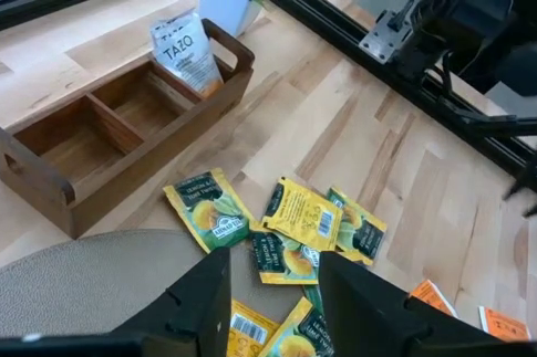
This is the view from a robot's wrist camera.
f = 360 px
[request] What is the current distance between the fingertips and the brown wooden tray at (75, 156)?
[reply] The gap is 0.254 m.
